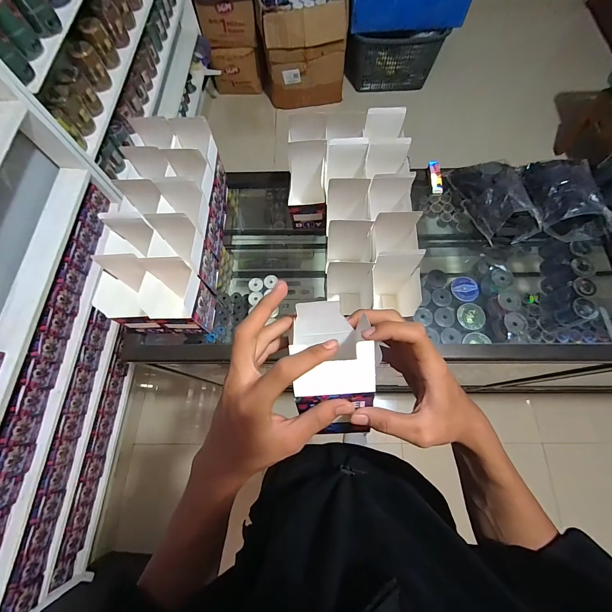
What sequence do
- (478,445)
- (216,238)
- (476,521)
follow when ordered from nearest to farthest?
(478,445) → (476,521) → (216,238)

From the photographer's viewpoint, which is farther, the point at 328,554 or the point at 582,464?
the point at 582,464

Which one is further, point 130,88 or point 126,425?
point 126,425

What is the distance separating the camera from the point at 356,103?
2.065 metres

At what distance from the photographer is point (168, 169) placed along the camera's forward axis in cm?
56.8

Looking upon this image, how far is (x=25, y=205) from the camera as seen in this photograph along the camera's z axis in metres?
0.846

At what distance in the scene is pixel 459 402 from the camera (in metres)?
0.279

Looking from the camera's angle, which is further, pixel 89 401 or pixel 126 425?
pixel 126 425

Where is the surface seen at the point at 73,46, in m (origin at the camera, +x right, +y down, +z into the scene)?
(-0.719, -0.803, 0.932)

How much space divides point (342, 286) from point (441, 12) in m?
1.948

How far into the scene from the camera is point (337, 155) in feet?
1.788

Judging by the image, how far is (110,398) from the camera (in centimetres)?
110.2

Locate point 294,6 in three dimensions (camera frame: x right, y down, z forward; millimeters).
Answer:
(-58, -1498, 1509)

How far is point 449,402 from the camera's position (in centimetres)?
27.0

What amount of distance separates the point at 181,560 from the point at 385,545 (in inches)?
7.46

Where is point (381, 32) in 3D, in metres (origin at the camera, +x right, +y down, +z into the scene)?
(0.429, -1.563, 1.723)

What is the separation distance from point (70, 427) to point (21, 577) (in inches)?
14.48

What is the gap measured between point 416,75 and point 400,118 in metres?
1.798

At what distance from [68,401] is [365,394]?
103.3 cm

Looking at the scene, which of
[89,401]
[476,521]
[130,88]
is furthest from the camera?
[130,88]

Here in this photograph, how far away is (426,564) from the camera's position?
26.5 centimetres

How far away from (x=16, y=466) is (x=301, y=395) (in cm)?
94.5

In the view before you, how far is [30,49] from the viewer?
2.456 feet
